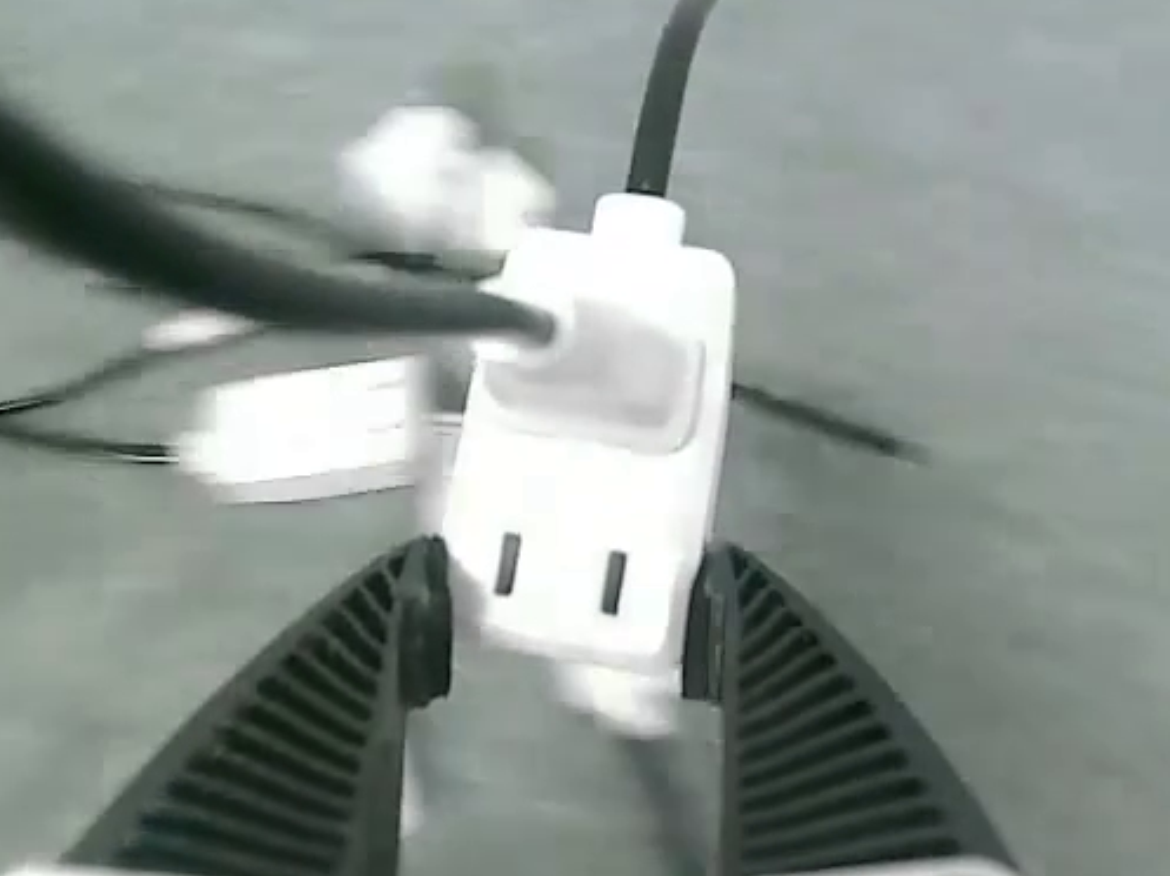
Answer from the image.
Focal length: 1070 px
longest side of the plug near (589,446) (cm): 6
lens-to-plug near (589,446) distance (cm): 12
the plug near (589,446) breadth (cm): 3
